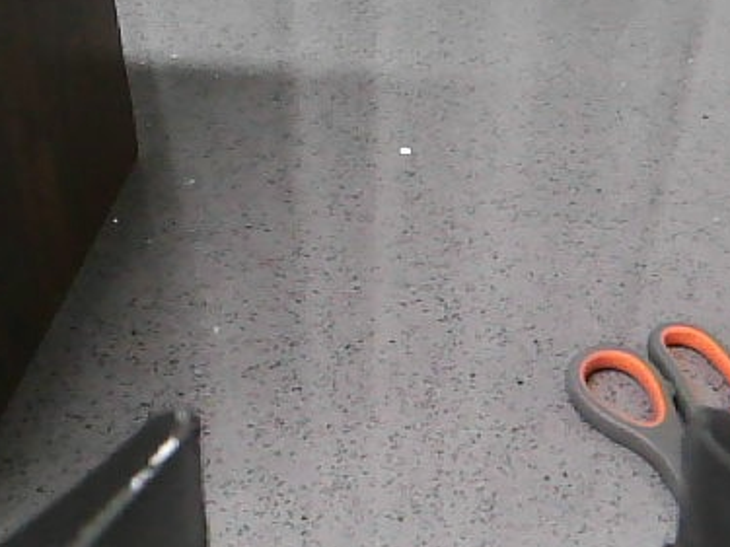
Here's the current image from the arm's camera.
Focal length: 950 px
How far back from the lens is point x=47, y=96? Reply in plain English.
Roughly 15.9 inches from the viewpoint.
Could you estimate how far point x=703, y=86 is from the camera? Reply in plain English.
About 23.4 inches.
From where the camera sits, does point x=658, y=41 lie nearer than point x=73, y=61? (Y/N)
N.
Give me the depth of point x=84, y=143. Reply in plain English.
The depth is 17.8 inches.
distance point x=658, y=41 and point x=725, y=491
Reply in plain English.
Close to 23.4 inches.
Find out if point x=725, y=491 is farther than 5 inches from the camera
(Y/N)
N.
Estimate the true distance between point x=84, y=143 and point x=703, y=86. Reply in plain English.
It comes to 15.0 inches.
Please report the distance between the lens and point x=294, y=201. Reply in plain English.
Around 19.8 inches.
